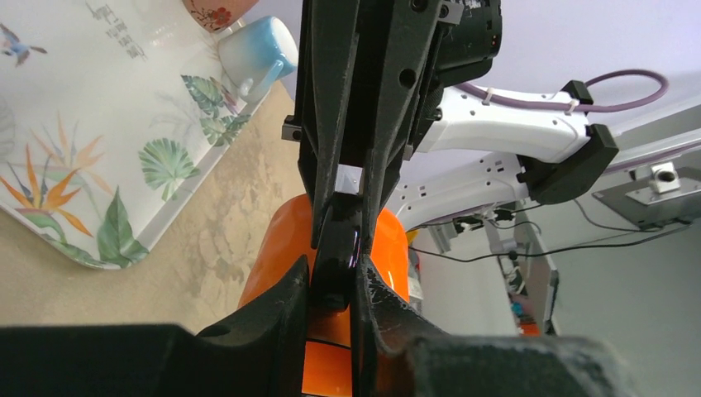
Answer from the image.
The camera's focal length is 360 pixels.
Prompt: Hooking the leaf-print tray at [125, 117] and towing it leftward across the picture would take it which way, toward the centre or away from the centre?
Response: Away from the centre.

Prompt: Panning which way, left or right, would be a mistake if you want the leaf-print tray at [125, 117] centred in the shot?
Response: Right.

